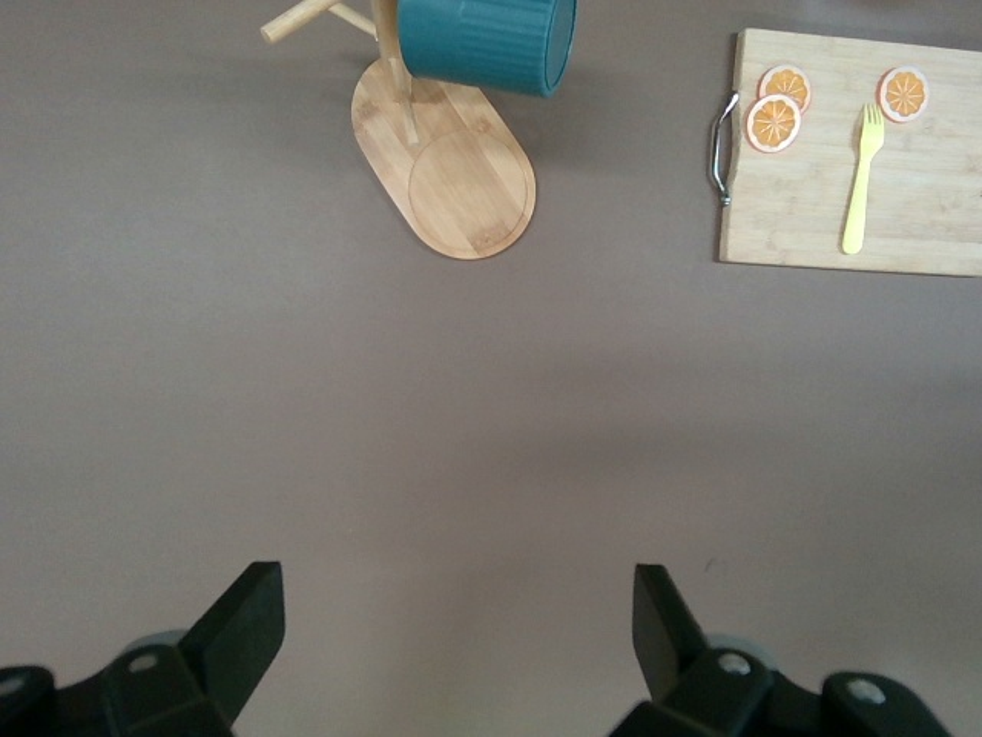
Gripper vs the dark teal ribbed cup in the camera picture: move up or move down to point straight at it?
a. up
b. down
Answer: a.
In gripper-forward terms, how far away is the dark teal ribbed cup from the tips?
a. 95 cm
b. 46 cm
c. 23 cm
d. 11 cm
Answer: c.
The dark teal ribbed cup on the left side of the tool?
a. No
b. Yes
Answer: a.
